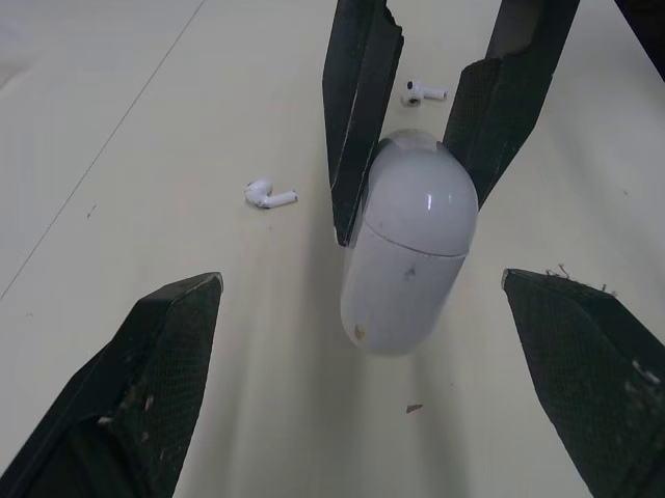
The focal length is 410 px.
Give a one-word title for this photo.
Earbuds
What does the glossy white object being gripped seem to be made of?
Smooth, hard plastic
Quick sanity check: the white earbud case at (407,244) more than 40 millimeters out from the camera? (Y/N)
Y
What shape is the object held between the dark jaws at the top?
It is a rounded, pill-like shape with smooth, curved edges.
